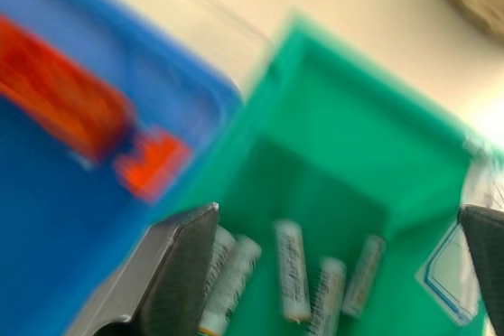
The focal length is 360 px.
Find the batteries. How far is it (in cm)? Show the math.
Pixel: (294, 269)
Edges: (286, 220), (297, 322)
Size in pixels = √((297 - 286)² + (322 - 220)²) = 103 px
True size ≈ 5.6 cm
Distance from the camera = focal length × true size / size in pixels = 360 × 5.6 / 103 = 19.6 cm
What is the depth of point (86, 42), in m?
0.156
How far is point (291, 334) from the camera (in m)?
0.194
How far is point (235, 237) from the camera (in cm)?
19.6
